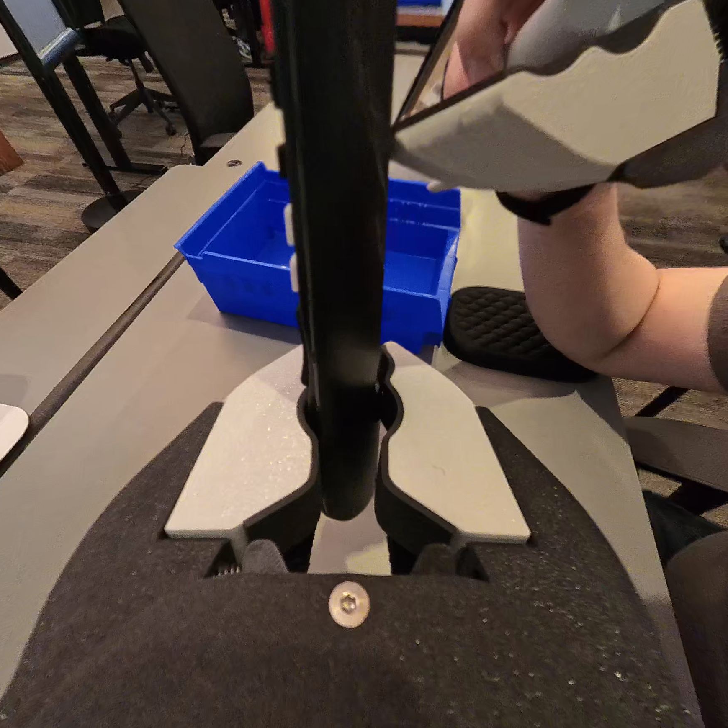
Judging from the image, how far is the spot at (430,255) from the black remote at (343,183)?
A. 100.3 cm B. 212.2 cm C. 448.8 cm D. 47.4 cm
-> D.
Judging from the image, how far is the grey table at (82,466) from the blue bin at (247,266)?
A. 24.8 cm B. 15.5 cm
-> A.
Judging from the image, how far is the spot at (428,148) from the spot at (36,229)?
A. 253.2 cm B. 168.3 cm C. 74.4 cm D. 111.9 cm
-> A.
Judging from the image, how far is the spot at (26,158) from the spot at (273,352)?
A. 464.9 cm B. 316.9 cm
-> B.
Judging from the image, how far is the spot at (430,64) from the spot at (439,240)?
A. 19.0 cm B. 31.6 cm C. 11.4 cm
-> B.
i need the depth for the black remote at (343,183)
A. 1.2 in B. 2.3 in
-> B.
